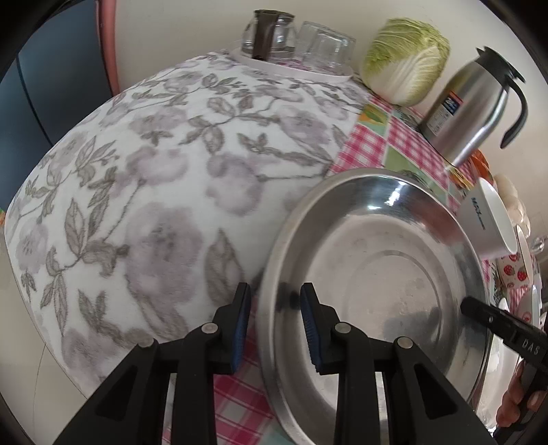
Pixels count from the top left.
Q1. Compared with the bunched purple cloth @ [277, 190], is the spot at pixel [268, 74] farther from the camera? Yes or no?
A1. No bunched purple cloth visible

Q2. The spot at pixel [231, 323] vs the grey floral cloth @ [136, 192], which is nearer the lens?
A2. spot at pixel [231, 323]

